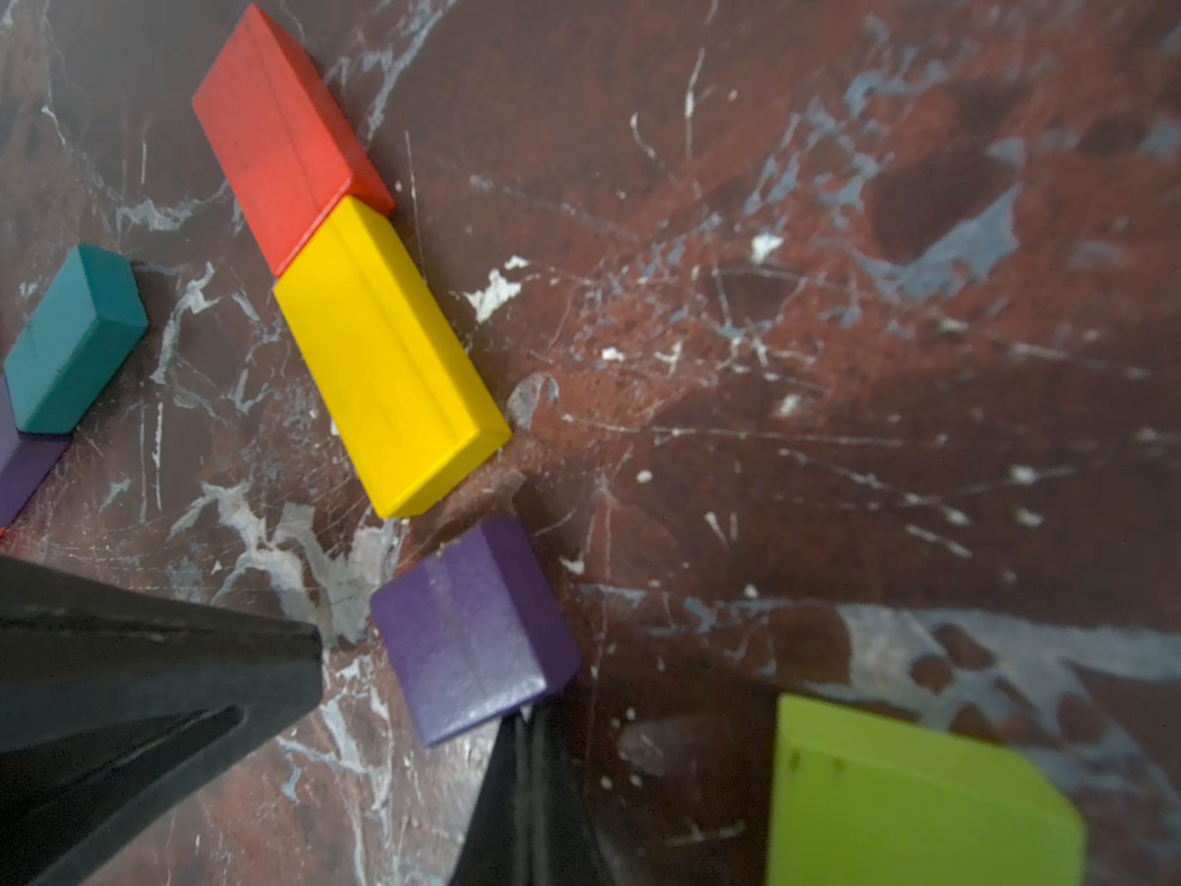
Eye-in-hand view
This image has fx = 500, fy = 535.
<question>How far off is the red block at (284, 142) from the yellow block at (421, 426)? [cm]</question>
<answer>7.3</answer>
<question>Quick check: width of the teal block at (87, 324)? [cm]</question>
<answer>3.4</answer>
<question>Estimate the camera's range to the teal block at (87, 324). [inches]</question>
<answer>6.0</answer>
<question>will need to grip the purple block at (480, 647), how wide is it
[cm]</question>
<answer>3.3</answer>
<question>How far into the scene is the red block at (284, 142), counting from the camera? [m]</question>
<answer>0.114</answer>
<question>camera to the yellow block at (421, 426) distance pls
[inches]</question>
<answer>3.7</answer>
